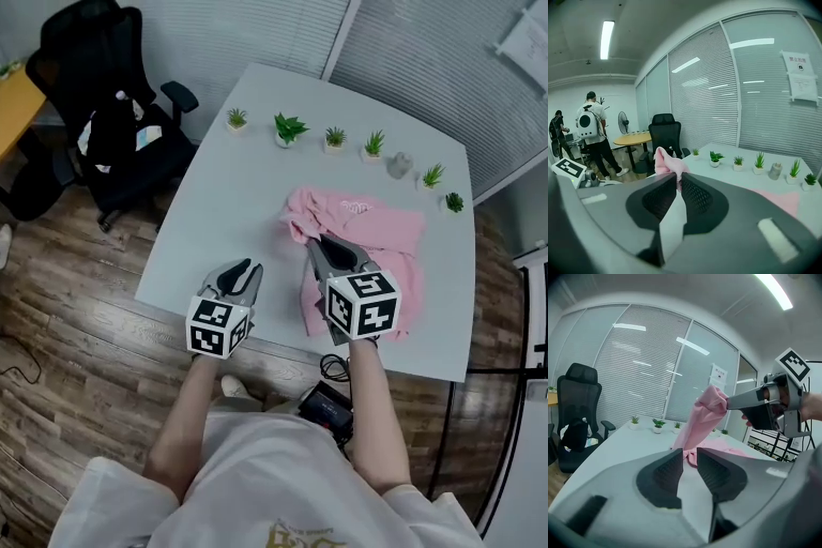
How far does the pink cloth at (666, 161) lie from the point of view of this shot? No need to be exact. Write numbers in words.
Twelve centimetres.
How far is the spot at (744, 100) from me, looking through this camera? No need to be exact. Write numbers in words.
Sixty-eight centimetres.
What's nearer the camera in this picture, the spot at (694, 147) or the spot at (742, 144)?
The spot at (742, 144).
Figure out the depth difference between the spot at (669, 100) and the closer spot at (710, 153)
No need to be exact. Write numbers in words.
Eighty-four centimetres.
